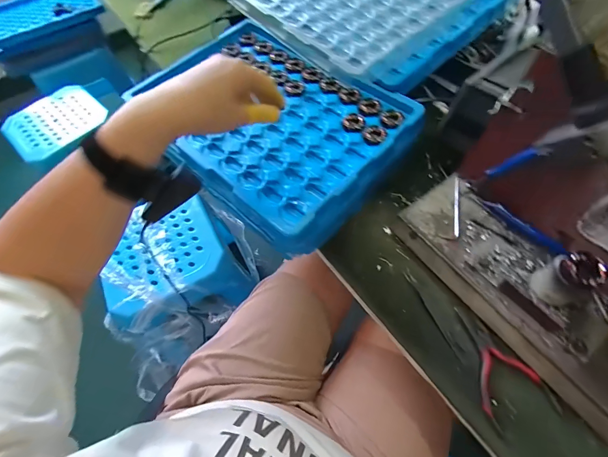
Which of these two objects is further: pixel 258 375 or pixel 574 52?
pixel 258 375

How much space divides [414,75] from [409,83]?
0.013 m

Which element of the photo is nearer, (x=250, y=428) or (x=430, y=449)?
(x=250, y=428)

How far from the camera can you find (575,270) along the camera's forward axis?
0.245m

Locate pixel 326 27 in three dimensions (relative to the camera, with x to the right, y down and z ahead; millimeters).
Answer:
(37, -322, 489)

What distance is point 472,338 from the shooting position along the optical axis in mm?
339

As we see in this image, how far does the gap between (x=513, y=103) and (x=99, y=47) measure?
1.548 m

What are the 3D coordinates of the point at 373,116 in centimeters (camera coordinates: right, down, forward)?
(9.8, -15.9, 43.3)

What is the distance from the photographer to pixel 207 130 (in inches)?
11.40

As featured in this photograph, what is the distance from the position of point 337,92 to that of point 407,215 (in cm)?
22.4

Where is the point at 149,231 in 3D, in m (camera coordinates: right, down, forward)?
(-0.395, 0.008, 0.778)

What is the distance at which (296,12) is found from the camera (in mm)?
518

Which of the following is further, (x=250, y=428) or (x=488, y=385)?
(x=488, y=385)

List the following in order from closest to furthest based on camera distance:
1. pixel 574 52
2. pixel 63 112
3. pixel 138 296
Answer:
pixel 574 52, pixel 138 296, pixel 63 112

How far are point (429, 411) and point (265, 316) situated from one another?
0.873ft

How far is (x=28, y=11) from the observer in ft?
3.669

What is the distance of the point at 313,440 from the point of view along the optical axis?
1.078 ft

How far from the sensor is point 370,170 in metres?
0.388

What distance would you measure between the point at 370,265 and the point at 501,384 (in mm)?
183

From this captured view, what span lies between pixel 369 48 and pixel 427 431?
551 mm

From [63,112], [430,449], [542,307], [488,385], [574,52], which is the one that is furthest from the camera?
[63,112]

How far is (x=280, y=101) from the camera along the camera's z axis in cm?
34.2

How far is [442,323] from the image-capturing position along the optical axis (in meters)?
0.351
